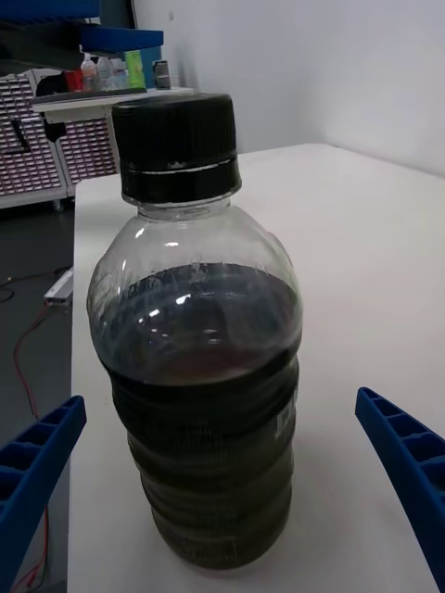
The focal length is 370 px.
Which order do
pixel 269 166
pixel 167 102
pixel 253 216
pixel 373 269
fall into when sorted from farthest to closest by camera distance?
pixel 269 166, pixel 253 216, pixel 373 269, pixel 167 102

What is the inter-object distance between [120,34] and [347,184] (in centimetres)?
40.6

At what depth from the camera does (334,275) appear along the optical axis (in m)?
0.365

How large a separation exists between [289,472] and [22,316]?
2.071 meters

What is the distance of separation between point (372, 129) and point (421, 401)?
2.261ft

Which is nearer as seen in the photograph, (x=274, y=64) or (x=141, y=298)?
(x=141, y=298)

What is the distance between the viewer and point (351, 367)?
258 mm

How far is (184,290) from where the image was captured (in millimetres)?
95

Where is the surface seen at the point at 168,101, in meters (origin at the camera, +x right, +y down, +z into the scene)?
(-0.011, -0.045, 0.081)

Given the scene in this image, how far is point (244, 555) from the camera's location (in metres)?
0.152

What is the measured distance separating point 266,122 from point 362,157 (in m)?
0.522

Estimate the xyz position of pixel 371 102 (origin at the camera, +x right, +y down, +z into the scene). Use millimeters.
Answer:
(308, -398, 728)

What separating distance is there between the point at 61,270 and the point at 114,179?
1751 mm

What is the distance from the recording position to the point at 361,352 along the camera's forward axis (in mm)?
270

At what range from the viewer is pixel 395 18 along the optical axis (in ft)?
2.055

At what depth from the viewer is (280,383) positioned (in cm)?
11.2

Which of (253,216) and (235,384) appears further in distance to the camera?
(253,216)

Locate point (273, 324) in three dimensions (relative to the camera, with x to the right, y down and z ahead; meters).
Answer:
(0.015, 0.007, 0.102)

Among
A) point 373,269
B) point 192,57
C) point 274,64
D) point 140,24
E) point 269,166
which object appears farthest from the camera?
point 140,24

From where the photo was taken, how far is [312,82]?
893 millimetres

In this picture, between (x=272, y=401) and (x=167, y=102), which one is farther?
(x=272, y=401)

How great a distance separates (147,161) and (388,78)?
773 mm

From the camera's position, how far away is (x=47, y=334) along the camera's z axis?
1770 mm
